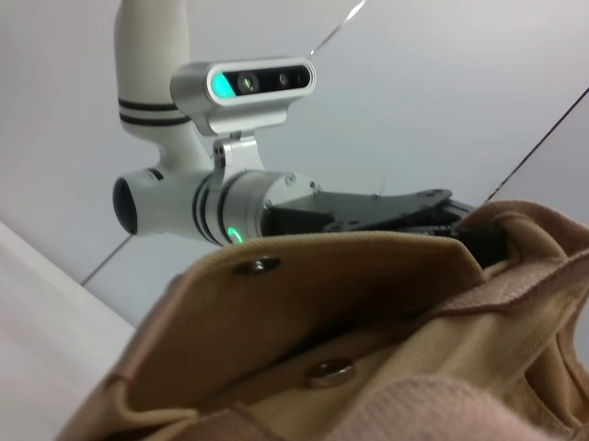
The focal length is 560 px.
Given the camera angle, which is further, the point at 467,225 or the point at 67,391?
the point at 67,391

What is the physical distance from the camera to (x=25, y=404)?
16.14 inches

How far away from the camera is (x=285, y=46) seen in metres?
0.835

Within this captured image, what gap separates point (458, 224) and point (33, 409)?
353 mm

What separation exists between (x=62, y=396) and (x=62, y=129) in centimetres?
40.6

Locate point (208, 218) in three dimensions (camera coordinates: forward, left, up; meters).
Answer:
(0.364, 0.061, 0.002)

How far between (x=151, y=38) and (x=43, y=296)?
14.04 inches

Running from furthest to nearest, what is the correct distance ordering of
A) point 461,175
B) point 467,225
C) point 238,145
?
point 461,175 > point 238,145 > point 467,225

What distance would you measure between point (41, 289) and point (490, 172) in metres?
0.747

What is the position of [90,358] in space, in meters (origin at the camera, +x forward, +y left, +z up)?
(0.591, 0.221, -0.144)

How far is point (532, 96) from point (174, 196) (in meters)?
0.798

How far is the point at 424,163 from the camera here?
95.6 cm

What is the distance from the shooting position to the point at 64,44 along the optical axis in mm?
727

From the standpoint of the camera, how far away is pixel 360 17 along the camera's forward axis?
2.831ft

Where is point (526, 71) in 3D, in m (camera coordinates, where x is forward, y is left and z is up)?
(0.982, -0.394, 0.264)

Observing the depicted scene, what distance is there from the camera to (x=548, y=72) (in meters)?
0.996

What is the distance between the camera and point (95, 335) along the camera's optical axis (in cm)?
66.5

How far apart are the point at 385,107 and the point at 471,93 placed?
16.4cm

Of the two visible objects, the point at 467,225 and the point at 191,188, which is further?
the point at 191,188

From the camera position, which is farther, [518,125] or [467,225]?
[518,125]

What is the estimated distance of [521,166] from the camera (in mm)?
1013

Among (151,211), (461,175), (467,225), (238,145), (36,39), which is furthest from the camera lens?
(461,175)

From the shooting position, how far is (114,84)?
758mm
